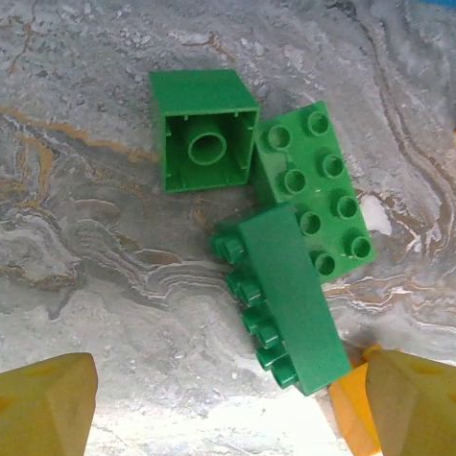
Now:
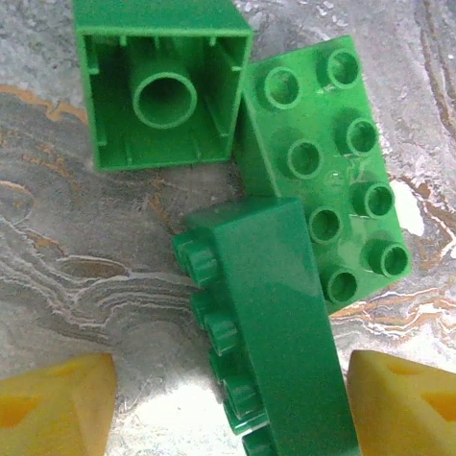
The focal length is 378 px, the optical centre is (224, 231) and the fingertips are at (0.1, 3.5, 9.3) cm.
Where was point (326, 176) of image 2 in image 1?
[311, 192]
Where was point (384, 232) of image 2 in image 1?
[352, 229]
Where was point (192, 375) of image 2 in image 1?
[224, 334]
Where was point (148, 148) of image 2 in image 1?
[194, 177]
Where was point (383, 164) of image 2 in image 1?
[350, 183]
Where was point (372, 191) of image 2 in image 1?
[342, 201]
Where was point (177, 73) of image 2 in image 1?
[215, 132]
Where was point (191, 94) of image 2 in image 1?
[223, 143]
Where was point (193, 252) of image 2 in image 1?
[227, 239]
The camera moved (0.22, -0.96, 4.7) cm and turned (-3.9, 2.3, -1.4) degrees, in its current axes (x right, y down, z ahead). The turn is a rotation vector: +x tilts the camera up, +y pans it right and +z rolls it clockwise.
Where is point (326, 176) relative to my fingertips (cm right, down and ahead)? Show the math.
Match in image 1: (311, 192)
Lens distortion: small
With the camera's turn undone = (311, 192) rotated by (3.9, -2.3, 1.4) degrees = (297, 168)
Parallax in x = 297 - 326 = -29 px
Pixels from centre = 297 - 224 = 73 px
Depth = (focal length · move right - pixels from centre · move ahead) / parallax = (378 · 0.22 - 73 · 4.7) / (-29) = (83.16 - 343.1) / (-29) = -259.94 / (-29) = 9.0 cm
Right of the camera = (x - centre x) · depth / focal length = (326 - 224) · 9.0 / 378 = 2.4 cm
Down from the camera = (y - centre y) · depth / focal length = (176 - 231) · 9.0 / 378 = -1.3 cm
From the fingertips = (right, down, depth) - fingertips = (2.4, -1.3, 9.0) - (0.1, 3.5, 9.3) = (2.3, -4.8, -0.3) cm
Between the fingers? no
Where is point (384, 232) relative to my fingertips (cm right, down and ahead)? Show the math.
Match in image 1: (352, 229)
Lens distortion: small
With the camera's turn undone = (352, 229) rotated by (3.9, -2.3, 1.4) degrees = (336, 206)
Parallax in x = 336 - 384 = -48 px
Pixels from centre = 336 - 224 = 112 px
Depth = (focal length · move right - pixels from centre · move ahead) / parallax = (378 · 0.22 - 112 · 4.7) / (-48) = (83.16 - 526.4) / (-48) = -443.24 / (-48) = 9.2 cm
Right of the camera = (x - centre x) · depth / focal length = (384 - 224) · 9.2 / 378 = 3.9 cm
Down from the camera = (y - centre y) · depth / focal length = (232 - 231) · 9.2 / 378 = 0.0 cm
From the fingertips = (right, down, depth) - fingertips = (3.9, 0.0, 9.2) - (0.1, 3.5, 9.3) = (3.8, -3.5, -0.1) cm
Between the fingers? no
